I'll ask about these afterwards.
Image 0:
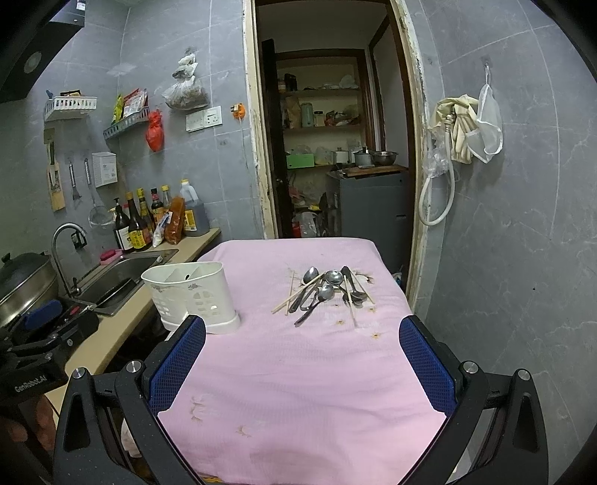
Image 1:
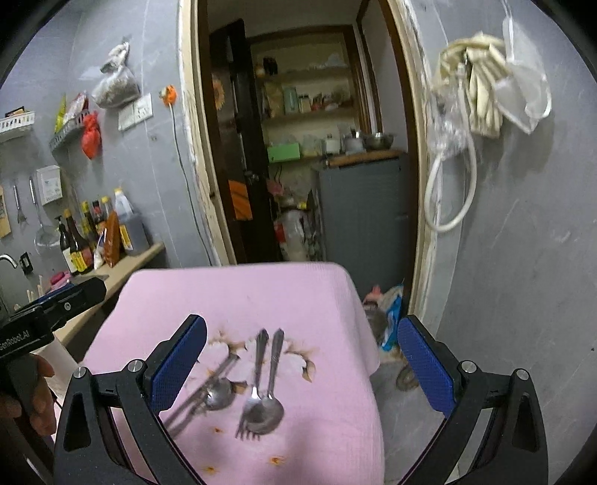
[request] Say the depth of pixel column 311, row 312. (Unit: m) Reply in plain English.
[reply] Its depth is about 0.338 m.
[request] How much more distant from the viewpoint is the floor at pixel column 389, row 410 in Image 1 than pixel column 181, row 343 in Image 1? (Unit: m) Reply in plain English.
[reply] Depth difference is 0.657 m.
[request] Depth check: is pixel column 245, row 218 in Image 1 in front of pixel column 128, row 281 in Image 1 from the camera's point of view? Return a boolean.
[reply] False
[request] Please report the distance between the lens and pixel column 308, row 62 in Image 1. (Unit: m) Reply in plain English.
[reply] The camera is 1.466 m from pixel column 308, row 62 in Image 1.
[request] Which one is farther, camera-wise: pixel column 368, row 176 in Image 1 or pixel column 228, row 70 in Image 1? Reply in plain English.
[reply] Farther: pixel column 228, row 70 in Image 1
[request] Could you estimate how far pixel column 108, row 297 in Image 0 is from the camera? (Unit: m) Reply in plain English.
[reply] The camera is 0.512 m from pixel column 108, row 297 in Image 0.
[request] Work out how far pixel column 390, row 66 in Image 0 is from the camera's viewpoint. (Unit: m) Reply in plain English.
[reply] Its depth is about 1.157 m.
